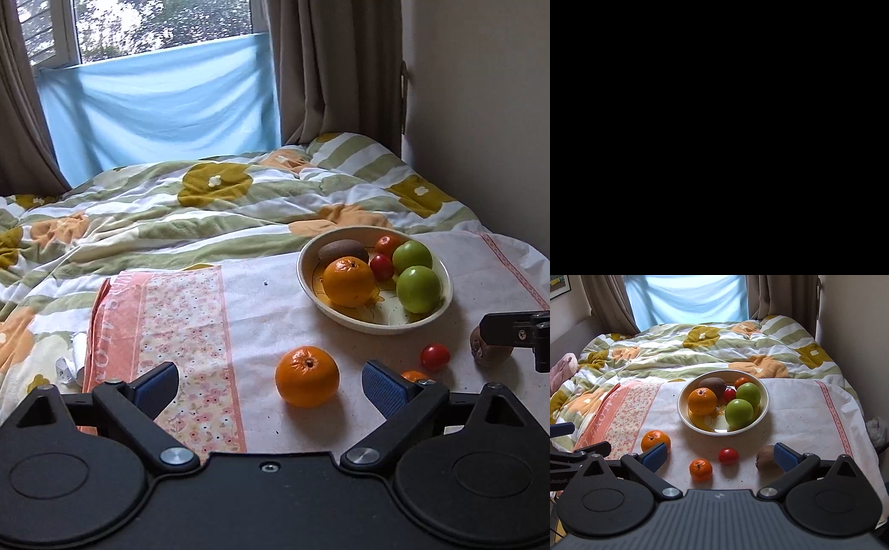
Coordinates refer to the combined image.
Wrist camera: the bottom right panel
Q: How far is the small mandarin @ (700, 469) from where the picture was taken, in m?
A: about 0.254 meters
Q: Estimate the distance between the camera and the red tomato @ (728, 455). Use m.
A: about 0.273 meters
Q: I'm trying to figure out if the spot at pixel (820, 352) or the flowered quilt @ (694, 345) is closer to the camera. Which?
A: the spot at pixel (820, 352)
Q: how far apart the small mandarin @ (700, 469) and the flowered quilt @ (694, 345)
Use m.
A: about 0.860 meters
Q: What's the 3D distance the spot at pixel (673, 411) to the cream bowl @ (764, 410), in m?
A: about 0.209 meters
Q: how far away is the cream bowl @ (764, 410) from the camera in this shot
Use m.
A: about 0.321 meters
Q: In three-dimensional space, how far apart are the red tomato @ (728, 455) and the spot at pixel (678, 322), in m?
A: about 1.557 meters
